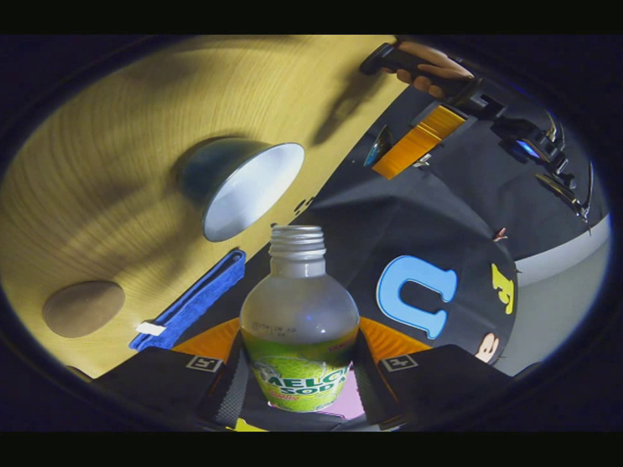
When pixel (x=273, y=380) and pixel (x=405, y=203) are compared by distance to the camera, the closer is pixel (x=273, y=380).
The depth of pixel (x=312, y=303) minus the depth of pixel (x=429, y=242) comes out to -48 centimetres.
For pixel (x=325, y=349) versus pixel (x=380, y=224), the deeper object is pixel (x=380, y=224).
